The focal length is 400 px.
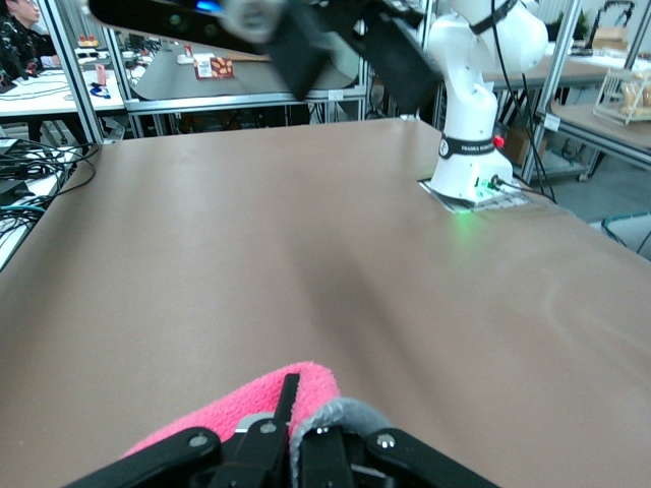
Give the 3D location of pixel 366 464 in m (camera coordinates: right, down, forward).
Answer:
(0.010, 0.059, 0.108)

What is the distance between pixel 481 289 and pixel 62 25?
1188 mm

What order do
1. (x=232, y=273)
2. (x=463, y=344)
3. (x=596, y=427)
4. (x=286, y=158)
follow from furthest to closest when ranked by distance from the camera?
(x=286, y=158) → (x=232, y=273) → (x=463, y=344) → (x=596, y=427)

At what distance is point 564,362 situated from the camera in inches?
20.93

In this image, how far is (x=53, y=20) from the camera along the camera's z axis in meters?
0.989

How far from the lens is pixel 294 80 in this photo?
0.213m

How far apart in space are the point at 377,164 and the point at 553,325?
68.2 cm

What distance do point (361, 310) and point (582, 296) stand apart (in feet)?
1.199

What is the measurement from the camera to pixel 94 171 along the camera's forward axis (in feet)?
3.584

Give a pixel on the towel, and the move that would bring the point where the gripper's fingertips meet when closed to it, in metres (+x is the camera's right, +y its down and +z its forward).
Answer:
(267,401), offset (-0.013, -0.004, -0.015)

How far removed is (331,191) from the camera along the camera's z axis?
0.986 meters

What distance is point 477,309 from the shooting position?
62.2cm

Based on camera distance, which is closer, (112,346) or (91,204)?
(112,346)

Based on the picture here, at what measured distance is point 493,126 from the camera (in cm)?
85.4

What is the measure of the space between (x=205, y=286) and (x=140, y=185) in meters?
0.503

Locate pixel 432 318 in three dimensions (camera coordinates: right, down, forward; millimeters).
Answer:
(160, 108, 607)

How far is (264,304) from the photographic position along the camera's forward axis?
0.638 meters

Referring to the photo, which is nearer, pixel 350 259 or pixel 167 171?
pixel 350 259
